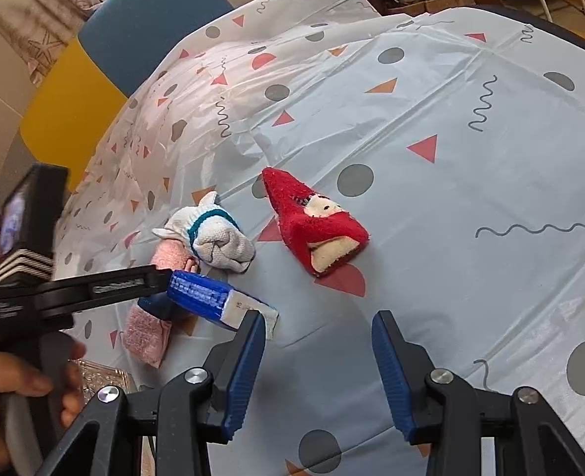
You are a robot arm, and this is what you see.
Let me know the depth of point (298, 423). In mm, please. roughly 171 millimetres
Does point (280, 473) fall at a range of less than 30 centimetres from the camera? yes
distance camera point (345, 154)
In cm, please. roughly 24.8 centimetres
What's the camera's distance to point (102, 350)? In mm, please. roughly 337 millimetres
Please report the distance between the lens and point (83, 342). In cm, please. roughly 38.2 centimetres
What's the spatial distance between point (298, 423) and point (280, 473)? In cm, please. roughly 4.1 centimetres
